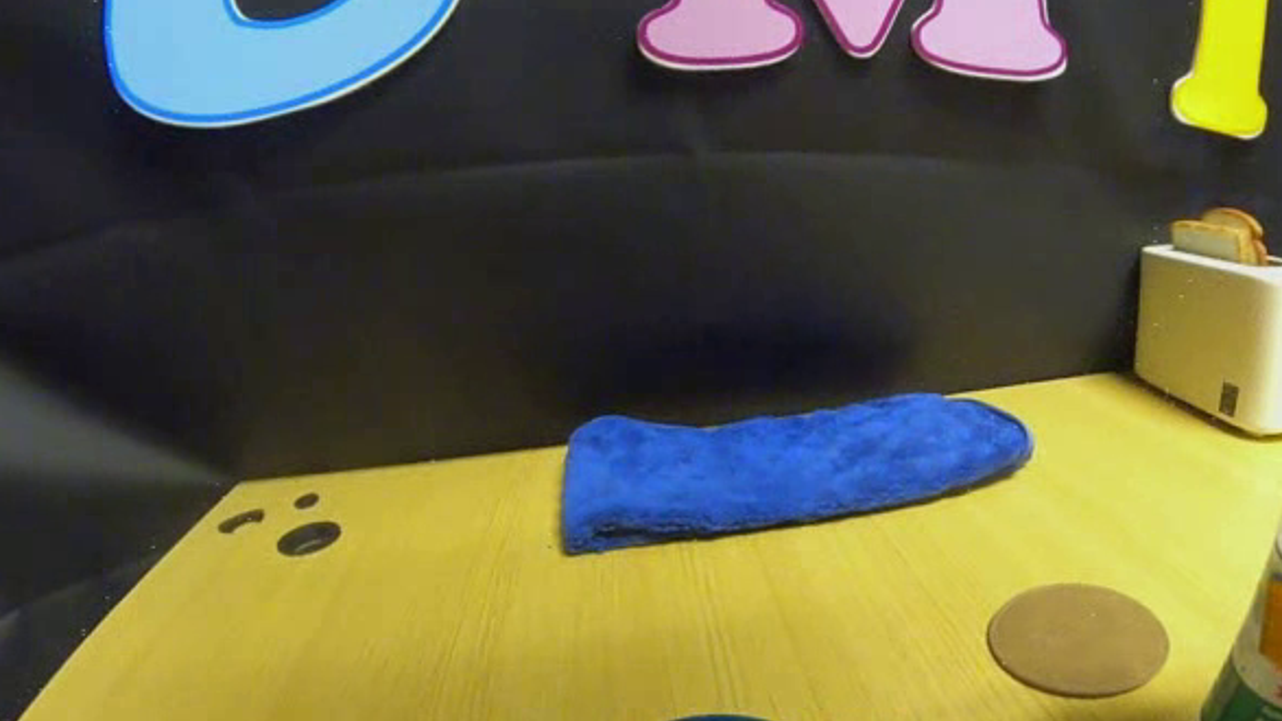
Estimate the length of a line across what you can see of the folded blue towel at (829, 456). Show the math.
Actual span ≈ 33.5 cm
Opposite edges: (563, 488), (1029, 432)
Apparent span = √((1029 − 563)² + (488 − 432)²) = 469 px
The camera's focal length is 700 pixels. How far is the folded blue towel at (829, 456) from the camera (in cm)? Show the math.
Distance from the camera = focal length × actual span ÷ apparent span = 700 × 33.5 ÷ 469 = 50.0 cm
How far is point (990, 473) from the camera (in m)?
0.453
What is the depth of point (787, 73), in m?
0.436
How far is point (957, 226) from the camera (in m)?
0.523
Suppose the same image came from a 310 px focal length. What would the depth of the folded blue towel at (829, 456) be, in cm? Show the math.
Distance from the camera = focal length × actual span ÷ apparent span = 310 × 33.5 ÷ 469 = 22.1 cm
